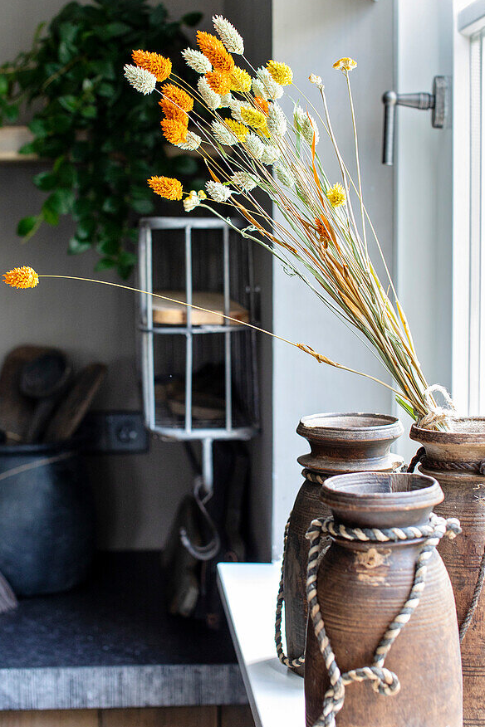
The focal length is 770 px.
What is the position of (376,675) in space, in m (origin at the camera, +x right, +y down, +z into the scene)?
(0.08, 0.18, 0.45)

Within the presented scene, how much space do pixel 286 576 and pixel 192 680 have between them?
53cm

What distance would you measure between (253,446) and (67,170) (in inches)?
21.6

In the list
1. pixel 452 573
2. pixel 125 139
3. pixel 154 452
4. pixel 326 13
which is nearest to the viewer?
pixel 452 573

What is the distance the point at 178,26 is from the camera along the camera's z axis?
126 cm

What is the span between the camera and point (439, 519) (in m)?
0.48

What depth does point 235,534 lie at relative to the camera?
4.08 feet

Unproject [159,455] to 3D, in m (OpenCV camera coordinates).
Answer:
(-0.17, 0.19, 1.61)

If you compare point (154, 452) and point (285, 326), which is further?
point (154, 452)

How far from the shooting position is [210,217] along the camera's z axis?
120cm

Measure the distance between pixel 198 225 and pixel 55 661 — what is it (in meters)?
0.66

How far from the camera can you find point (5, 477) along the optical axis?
1311 mm

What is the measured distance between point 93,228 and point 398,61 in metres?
0.57

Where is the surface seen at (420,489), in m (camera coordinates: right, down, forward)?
(0.11, 0.08, 0.48)

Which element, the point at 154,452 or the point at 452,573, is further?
the point at 154,452

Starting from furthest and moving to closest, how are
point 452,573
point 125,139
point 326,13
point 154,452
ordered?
point 154,452 > point 125,139 > point 326,13 > point 452,573

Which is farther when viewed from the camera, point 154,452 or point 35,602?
point 154,452

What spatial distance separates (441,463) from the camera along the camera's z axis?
55cm

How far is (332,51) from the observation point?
97cm

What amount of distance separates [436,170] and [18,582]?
0.97m

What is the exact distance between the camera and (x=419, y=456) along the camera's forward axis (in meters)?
0.59

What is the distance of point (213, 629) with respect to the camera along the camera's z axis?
3.97 feet

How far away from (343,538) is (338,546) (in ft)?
0.06
